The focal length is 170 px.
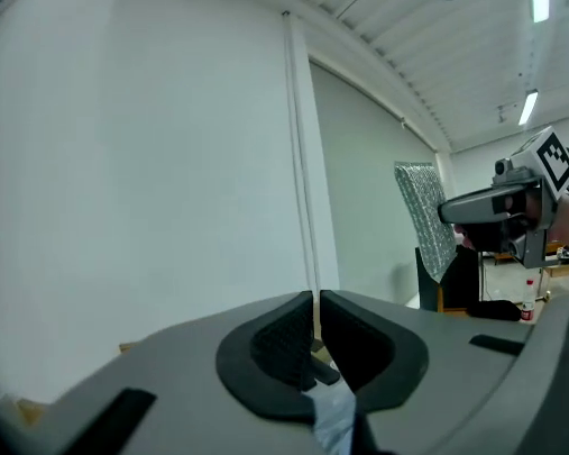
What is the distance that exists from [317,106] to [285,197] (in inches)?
30.98

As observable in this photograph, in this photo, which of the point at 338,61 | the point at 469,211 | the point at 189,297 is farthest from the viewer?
the point at 338,61

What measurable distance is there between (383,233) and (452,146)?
12.916ft

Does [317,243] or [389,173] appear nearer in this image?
[317,243]

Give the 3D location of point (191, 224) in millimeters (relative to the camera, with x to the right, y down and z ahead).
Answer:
(-249, -6, 437)

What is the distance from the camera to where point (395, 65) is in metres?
1.16

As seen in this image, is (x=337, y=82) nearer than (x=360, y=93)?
Yes

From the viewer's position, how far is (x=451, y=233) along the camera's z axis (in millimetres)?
150

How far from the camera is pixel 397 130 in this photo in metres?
1.55

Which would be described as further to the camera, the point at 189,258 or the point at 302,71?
the point at 302,71

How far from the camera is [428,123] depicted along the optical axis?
1.86 metres

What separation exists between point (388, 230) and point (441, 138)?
10.157ft

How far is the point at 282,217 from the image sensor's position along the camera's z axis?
566 mm

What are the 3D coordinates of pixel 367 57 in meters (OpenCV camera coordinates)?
(0.706, -1.560, 0.989)

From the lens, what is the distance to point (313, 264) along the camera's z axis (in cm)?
58.9

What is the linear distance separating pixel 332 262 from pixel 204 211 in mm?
462

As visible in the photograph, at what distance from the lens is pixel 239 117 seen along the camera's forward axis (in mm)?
516

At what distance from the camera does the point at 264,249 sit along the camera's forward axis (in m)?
0.53

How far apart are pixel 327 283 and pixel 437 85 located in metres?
2.82

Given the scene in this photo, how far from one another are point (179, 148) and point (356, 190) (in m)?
0.99

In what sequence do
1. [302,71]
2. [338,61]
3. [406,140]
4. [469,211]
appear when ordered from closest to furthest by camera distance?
1. [469,211]
2. [302,71]
3. [338,61]
4. [406,140]

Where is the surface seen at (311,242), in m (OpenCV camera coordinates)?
(0.094, 0.053, 0.594)

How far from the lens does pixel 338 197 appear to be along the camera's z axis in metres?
0.95
